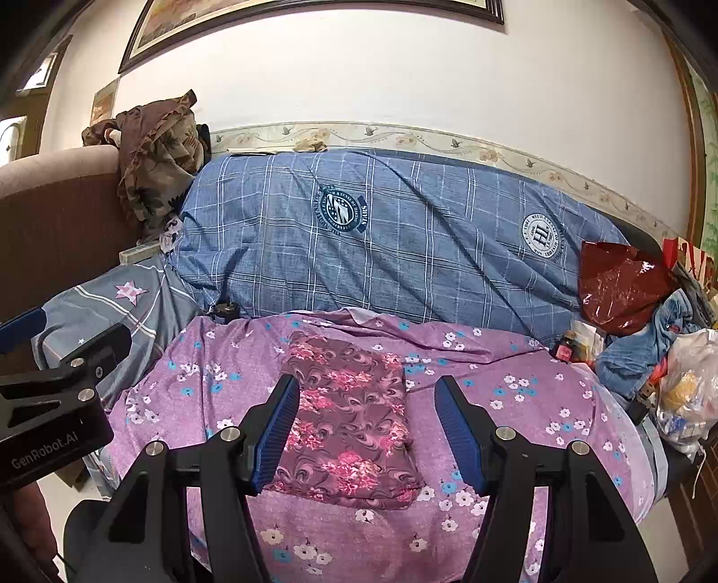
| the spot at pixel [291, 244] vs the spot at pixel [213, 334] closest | The spot at pixel [213, 334]. |
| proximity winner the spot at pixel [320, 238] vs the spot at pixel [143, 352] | The spot at pixel [143, 352]. |
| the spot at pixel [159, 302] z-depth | 0.53 m. |
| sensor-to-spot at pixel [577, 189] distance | 0.78 m. |
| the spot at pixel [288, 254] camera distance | 0.65 m. |
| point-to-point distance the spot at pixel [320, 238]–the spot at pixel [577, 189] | 1.01 m. |
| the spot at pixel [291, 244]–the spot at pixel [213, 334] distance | 0.28 m. |
